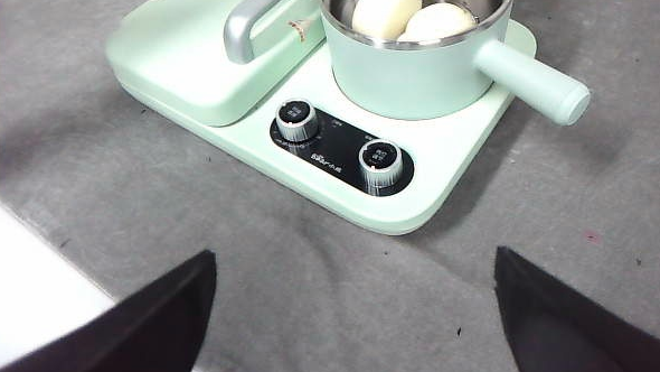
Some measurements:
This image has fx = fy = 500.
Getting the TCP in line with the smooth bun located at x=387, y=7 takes 0.027 metres to the right and 0.027 metres up.
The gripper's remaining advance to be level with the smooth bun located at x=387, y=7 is 0.322 metres.
